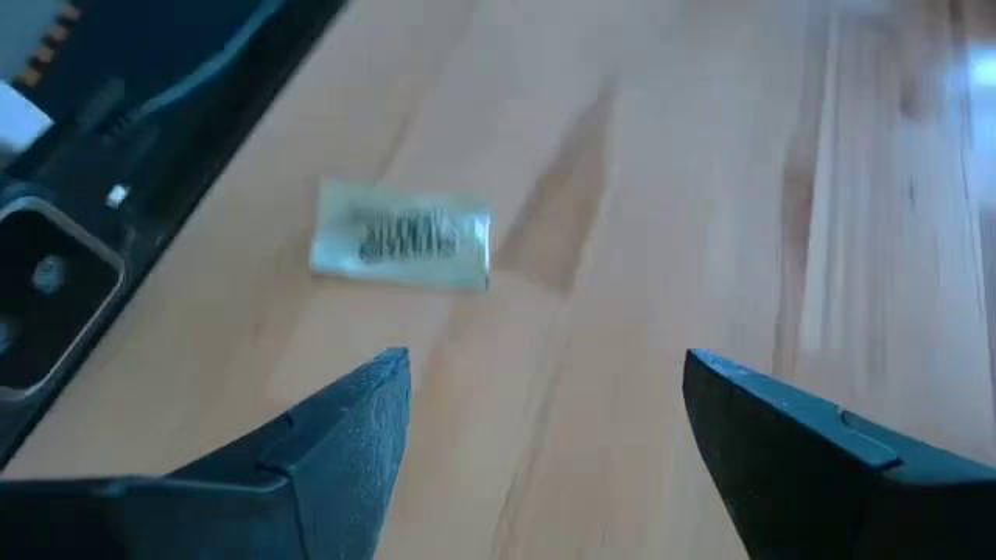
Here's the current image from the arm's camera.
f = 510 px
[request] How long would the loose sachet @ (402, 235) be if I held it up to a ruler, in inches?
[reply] My estimate is 2.5 in.
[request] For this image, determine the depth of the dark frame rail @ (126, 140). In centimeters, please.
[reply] The camera is 16.7 cm from the dark frame rail @ (126, 140).
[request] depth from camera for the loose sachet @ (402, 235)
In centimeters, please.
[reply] The loose sachet @ (402, 235) sits about 18.1 cm away.
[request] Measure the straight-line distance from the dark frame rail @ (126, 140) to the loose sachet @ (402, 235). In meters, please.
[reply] About 0.096 m, straight-line.
